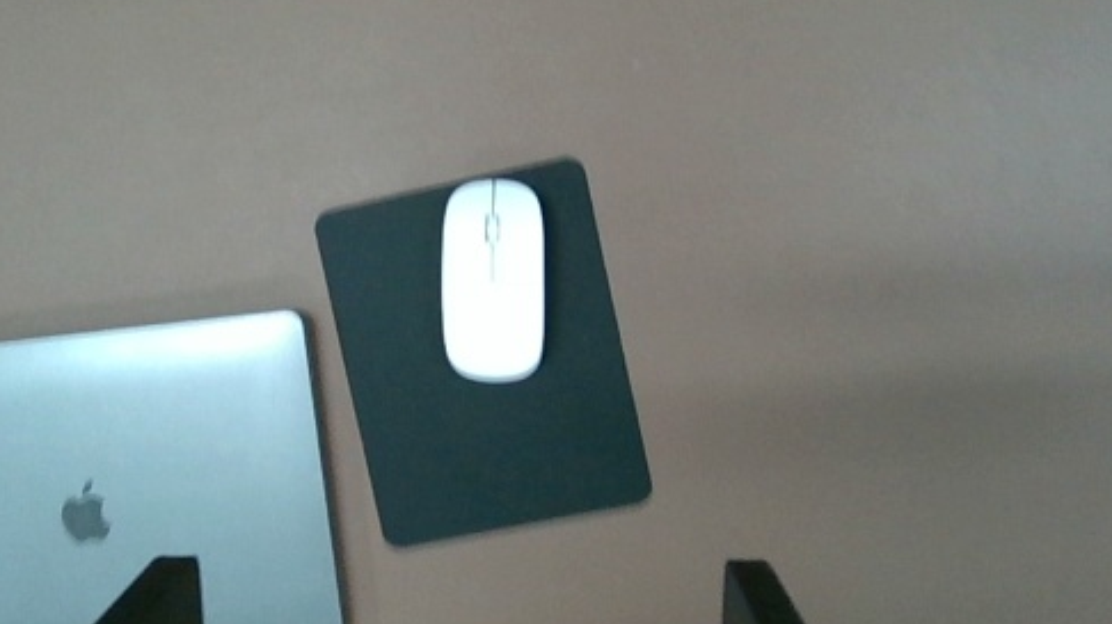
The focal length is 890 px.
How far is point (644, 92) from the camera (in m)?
0.514
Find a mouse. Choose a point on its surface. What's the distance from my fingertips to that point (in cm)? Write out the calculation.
Where the fingertips would meet: pixel (461, 605), depth ≈ 16.4 cm
Mouse: pixel (493, 270), depth ≈ 49.8 cm
Ahead = object depth - fingertip depth = 49.8 - 16.4 = 33.4 cm
Right of the fingertips ≈ -0.3 cm
Down from the fingertips ≈ -6.2 cm
Straight-line distance = sqrt(ahead^2 + right^2 + down^2) = sqrt(33.4^2 + (-0.3)^2 + (-6.2)^2) = 34.0 cm
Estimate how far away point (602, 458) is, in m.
0.524
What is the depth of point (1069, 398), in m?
0.505
